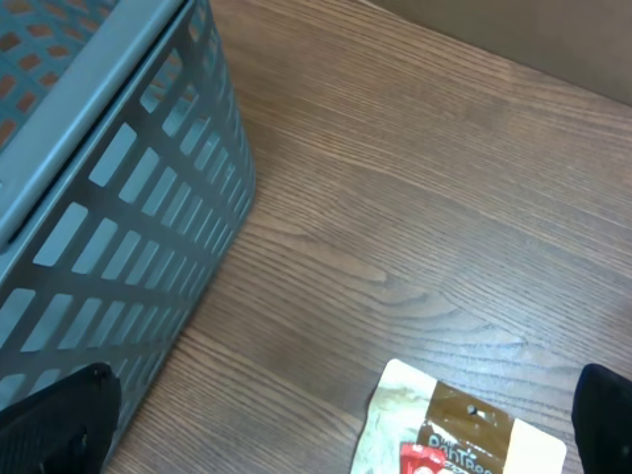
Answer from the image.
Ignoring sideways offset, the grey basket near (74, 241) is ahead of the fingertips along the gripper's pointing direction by 74 mm.
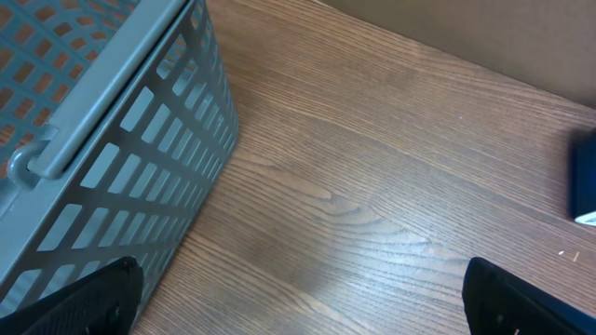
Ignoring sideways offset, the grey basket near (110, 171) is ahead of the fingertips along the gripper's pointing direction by 74 mm.
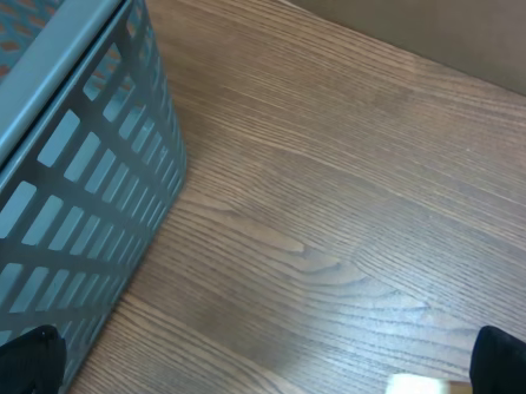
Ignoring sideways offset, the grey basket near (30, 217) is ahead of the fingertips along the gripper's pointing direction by 77 mm.
